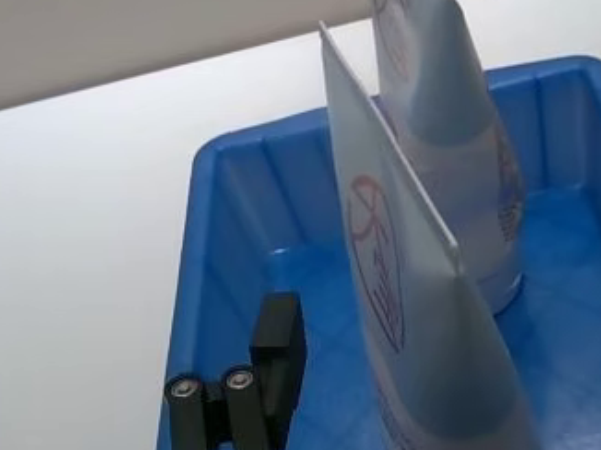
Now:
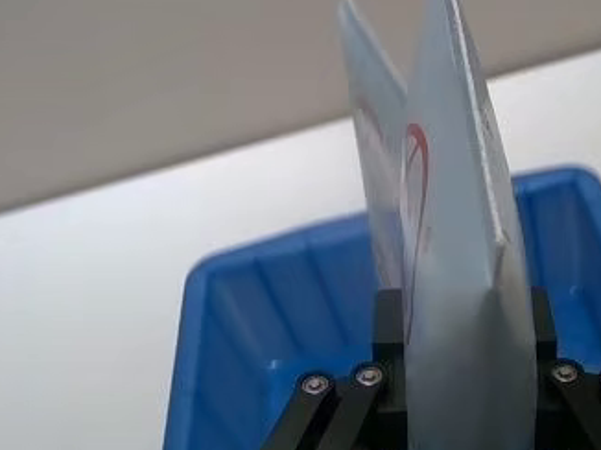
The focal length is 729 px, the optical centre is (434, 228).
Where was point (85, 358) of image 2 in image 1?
[91, 241]
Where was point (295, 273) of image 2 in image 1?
[301, 153]
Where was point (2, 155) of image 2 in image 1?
[3, 40]
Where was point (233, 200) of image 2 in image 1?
[237, 94]
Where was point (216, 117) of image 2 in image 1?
[220, 9]
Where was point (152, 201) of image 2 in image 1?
[155, 94]
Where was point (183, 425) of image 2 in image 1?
[193, 289]
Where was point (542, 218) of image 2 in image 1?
[550, 108]
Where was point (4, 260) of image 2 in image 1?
[7, 148]
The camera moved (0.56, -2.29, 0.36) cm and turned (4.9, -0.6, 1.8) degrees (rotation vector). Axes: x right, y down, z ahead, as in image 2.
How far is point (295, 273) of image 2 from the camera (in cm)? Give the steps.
Match in image 1: (301, 153)
Lens distortion: small
Corrected for the turn = (301, 153) rotated by (-4.9, 0.6, -1.8) degrees = (308, 220)
Disparity in y = 220 - 273 = -53 px
Pixels from centre = 220 - 228 = -8 px
Depth = (focal length × move down - pixels from centre × move ahead) / disparity = (729 × (-2.29) - (-8) × 0.36) / (-53) = (-1669.41 - (-2.88)) / (-53) = -1666.53 / (-53) = 31.4 cm
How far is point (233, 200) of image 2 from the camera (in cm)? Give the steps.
Match in image 1: (237, 94)
Lens distortion: small
Corrected for the turn = (237, 94) rotated by (-4.9, 0.6, -1.8) degrees = (244, 164)
Disparity in y = 164 - 200 = -36 px
Pixels from centre = 164 - 228 = -64 px
Depth = (focal length × move down - pixels from centre × move ahead) / disparity = (729 × (-2.29) - (-64) × 0.36) / (-36) = (-1669.41 - (-23.04)) / (-36) = -1646.37 / (-36) = 45.7 cm
